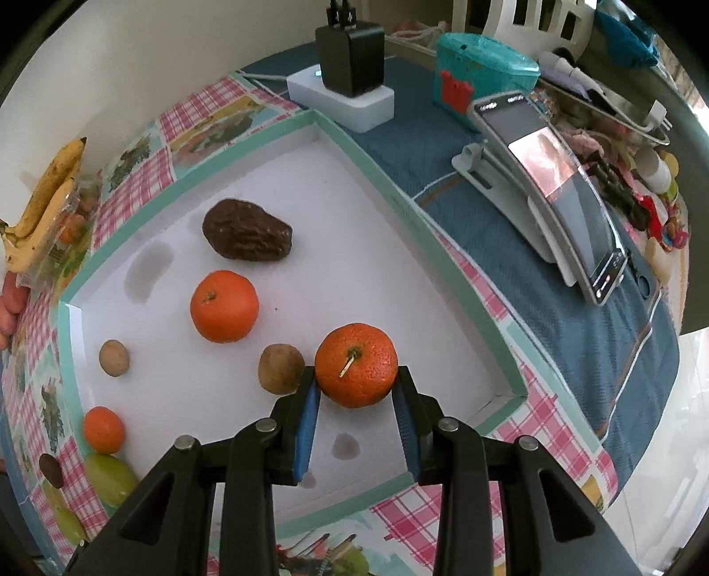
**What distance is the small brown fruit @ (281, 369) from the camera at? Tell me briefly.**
I'd say 12.0 centimetres.

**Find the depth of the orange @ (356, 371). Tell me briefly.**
The camera is 10.1 centimetres from the orange @ (356, 371).

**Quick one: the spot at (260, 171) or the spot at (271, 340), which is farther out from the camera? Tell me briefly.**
That would be the spot at (260, 171).

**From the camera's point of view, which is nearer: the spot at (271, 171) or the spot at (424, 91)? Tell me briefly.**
The spot at (271, 171) sits closer.

